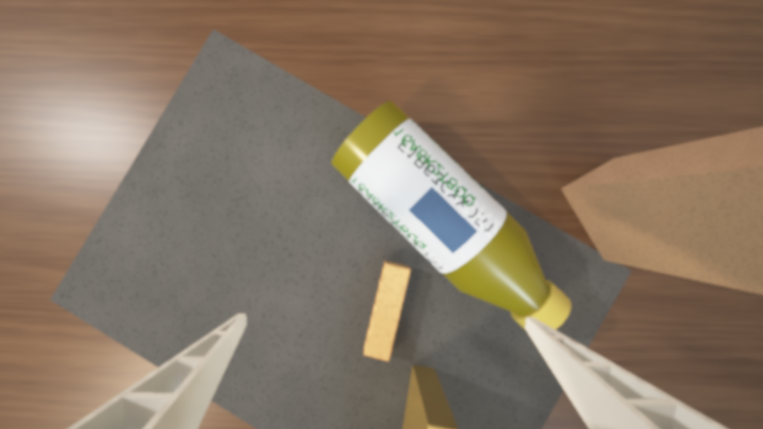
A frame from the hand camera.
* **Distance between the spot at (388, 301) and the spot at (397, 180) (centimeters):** 7.9
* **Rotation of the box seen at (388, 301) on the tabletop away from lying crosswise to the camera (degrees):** 76
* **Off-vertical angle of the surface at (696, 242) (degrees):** 0
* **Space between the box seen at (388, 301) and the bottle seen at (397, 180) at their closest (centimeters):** 1.3
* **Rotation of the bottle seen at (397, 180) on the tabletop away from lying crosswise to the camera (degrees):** 45
